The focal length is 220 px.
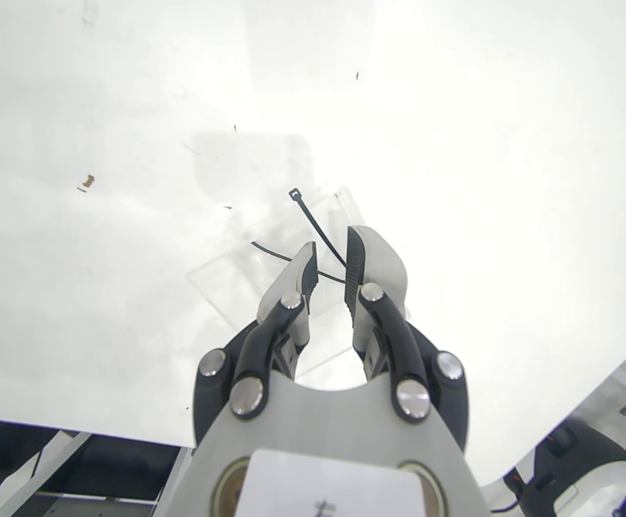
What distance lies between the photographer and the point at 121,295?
151 millimetres

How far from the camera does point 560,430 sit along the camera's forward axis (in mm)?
1416

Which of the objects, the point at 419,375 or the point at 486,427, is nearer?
the point at 419,375

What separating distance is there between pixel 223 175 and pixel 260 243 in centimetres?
4.9

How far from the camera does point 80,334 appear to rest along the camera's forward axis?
156mm

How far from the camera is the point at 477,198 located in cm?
16.5

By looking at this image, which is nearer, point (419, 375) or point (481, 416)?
point (419, 375)

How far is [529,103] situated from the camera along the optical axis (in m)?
0.148

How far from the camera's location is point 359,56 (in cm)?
12.6

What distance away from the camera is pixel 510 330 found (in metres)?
0.213

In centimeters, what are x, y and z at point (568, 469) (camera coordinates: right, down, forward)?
(135.4, 130.1, 122.4)

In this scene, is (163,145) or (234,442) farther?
(163,145)

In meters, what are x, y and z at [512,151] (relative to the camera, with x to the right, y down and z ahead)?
(0.130, -0.065, 0.157)

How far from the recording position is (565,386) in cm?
25.1

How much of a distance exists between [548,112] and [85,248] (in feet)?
1.055

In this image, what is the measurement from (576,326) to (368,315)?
0.283 metres

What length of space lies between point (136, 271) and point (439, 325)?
243mm

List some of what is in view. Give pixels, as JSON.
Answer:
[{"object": "zip tie", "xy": [314, 221]}, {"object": "clear plastic sheet", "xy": [229, 275]}]
